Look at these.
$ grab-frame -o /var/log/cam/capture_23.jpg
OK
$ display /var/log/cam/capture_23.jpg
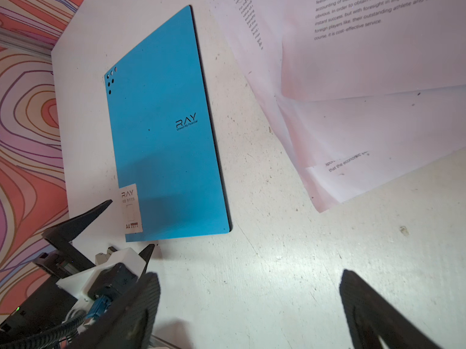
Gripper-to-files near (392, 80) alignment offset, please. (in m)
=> 0.124 m to the right / 0.072 m up
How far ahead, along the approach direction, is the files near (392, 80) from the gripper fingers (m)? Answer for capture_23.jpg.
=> 0.121 m
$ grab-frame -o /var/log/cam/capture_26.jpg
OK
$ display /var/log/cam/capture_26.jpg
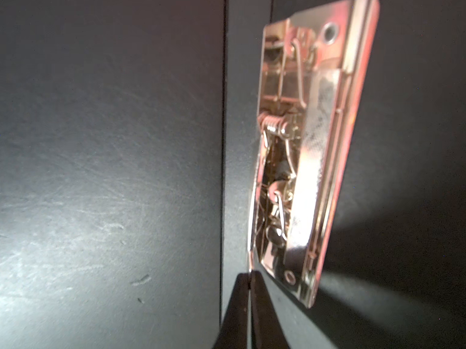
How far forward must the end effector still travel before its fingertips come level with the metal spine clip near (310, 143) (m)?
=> 0.006 m
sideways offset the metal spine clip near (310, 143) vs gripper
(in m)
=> 0.023 m to the right
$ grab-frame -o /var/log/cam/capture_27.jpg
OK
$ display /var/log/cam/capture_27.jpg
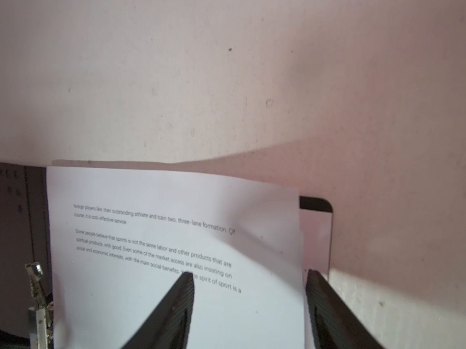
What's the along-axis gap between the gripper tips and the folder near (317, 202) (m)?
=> 0.022 m
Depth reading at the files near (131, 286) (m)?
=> 0.150 m
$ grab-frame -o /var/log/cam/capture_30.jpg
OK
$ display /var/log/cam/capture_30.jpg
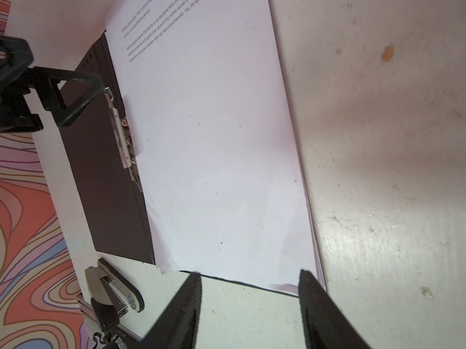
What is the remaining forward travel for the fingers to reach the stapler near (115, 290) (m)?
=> 0.182 m
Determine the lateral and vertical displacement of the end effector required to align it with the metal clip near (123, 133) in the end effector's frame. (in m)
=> 0.163 m to the left / 0.002 m up
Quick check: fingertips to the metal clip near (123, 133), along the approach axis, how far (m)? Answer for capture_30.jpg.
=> 0.201 m
